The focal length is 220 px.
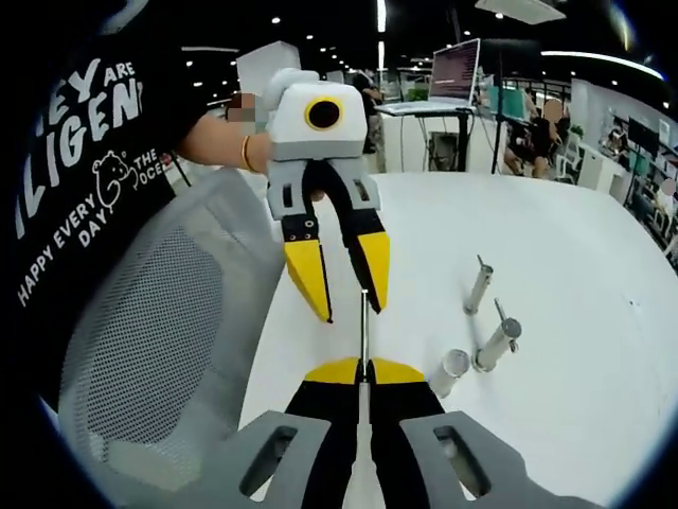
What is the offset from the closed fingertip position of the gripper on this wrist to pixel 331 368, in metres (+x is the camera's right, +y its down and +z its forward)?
(-0.014, -0.011, -0.029)

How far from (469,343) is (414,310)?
0.072 metres

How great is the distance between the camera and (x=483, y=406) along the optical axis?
14.3 cm

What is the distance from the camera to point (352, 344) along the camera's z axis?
21.6 cm

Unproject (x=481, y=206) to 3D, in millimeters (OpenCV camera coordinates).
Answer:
(256, -105, 388)

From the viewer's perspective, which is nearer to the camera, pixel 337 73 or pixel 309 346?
pixel 309 346

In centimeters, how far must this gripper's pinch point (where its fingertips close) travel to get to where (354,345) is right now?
9.3

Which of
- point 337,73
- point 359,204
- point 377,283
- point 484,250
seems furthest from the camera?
point 337,73

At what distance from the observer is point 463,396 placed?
157 millimetres

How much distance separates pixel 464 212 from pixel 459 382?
30.9 centimetres

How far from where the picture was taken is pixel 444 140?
1908mm

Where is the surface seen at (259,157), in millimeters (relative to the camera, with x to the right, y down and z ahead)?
(-116, -125, 239)

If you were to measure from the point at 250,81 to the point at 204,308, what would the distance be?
437.4 centimetres

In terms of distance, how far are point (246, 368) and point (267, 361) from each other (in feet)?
0.312

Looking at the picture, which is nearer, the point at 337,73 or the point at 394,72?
the point at 394,72

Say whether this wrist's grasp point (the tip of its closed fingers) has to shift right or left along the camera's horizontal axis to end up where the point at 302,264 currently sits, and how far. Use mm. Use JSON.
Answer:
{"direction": "left", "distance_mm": 32}

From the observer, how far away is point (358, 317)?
0.240m

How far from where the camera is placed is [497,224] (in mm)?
340

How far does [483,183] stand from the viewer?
46.7 centimetres

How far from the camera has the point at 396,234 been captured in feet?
1.126

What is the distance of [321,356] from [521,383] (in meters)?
0.207

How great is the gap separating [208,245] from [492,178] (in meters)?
0.644

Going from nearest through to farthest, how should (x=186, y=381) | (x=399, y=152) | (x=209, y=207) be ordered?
(x=186, y=381), (x=209, y=207), (x=399, y=152)

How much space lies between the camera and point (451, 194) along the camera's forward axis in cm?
43.2

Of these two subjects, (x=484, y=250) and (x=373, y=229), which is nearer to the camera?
(x=373, y=229)

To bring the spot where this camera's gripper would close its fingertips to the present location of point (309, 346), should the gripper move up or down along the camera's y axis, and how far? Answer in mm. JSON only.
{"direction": "down", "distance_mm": 29}

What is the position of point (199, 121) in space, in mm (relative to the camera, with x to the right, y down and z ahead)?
(-244, -219, 243)
